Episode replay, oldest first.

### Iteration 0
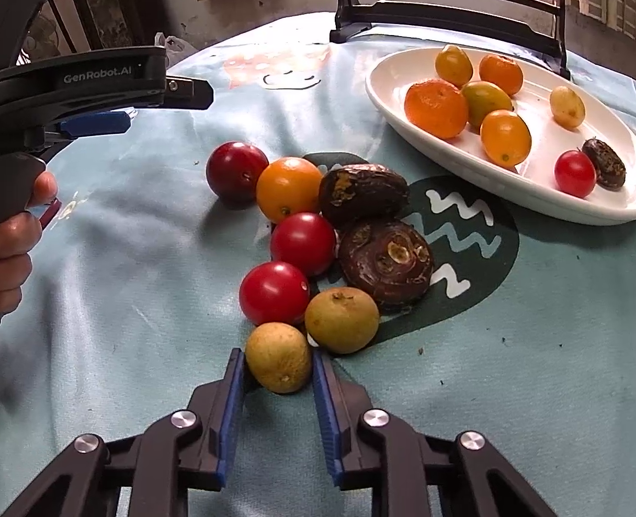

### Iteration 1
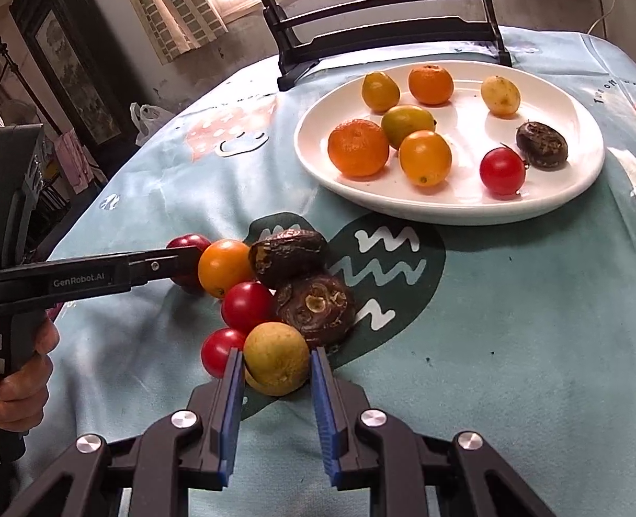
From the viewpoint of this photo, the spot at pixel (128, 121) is 129.1 centimeters away.
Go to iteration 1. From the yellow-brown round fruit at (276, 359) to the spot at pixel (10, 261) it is 14.6 centimeters.
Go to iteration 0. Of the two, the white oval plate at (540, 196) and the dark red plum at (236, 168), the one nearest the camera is the white oval plate.
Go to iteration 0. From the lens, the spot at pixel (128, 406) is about 11.9 centimeters away.
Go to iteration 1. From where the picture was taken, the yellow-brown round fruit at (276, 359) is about 11.8 centimeters away.
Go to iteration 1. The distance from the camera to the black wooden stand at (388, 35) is 40.5 centimeters.
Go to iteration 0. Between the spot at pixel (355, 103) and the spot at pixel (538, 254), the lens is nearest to the spot at pixel (538, 254).
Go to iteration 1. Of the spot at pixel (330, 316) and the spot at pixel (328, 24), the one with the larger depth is the spot at pixel (328, 24).
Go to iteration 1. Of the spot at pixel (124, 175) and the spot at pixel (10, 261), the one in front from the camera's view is the spot at pixel (10, 261).
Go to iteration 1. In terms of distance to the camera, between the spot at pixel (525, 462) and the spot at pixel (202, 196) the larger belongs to the spot at pixel (202, 196).
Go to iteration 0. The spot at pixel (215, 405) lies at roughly 8.0 centimeters from the camera.
